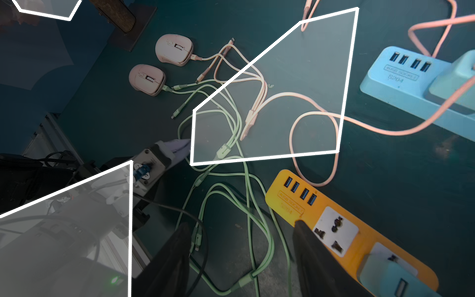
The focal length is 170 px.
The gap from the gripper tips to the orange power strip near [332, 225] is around 14.1 centimeters.
